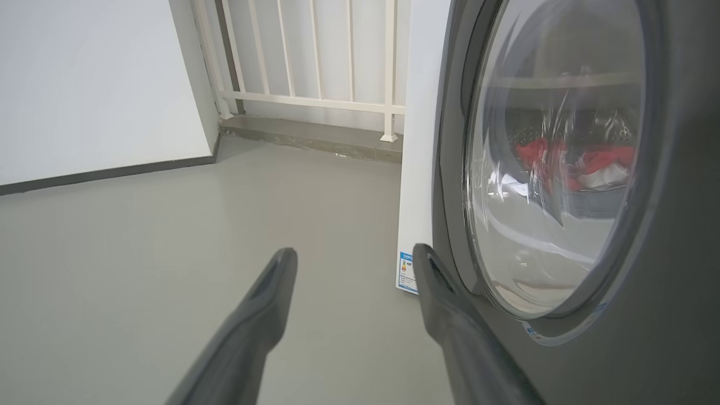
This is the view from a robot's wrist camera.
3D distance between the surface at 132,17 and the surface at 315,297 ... 133cm
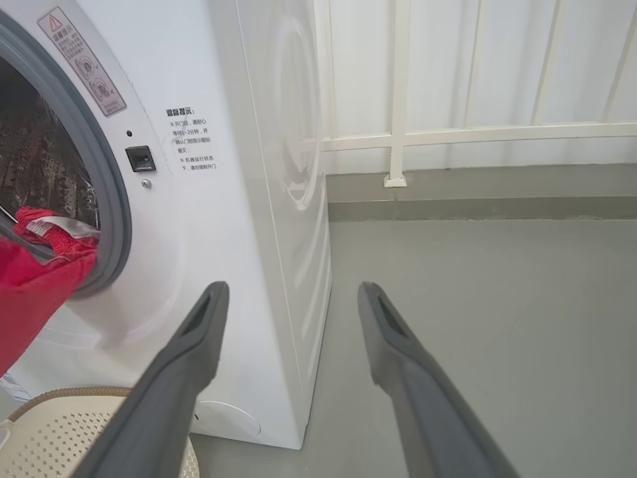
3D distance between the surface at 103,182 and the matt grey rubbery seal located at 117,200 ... 2cm
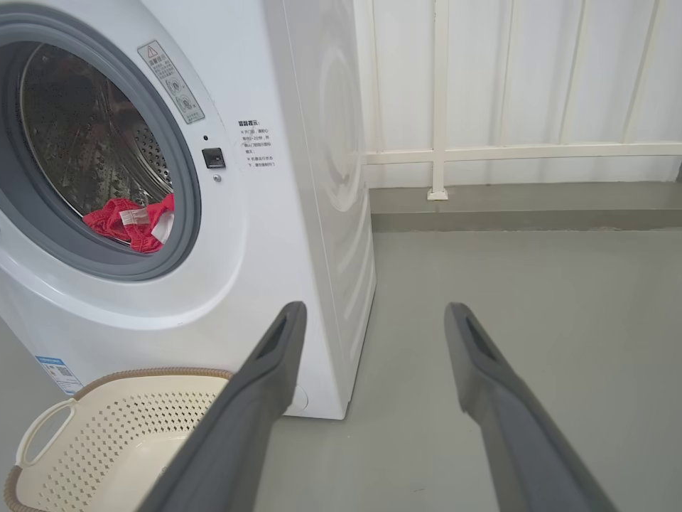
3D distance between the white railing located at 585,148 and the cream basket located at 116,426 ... 128cm
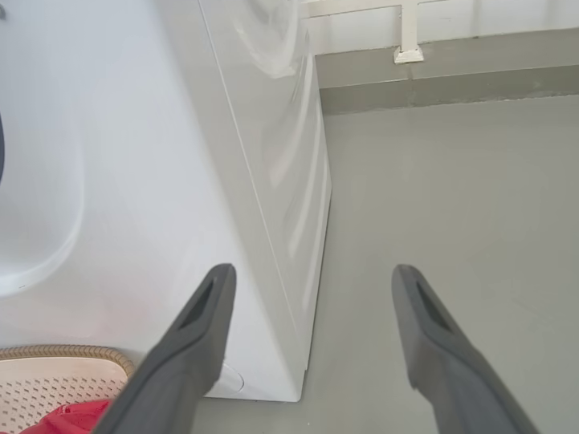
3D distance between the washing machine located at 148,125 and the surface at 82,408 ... 35cm
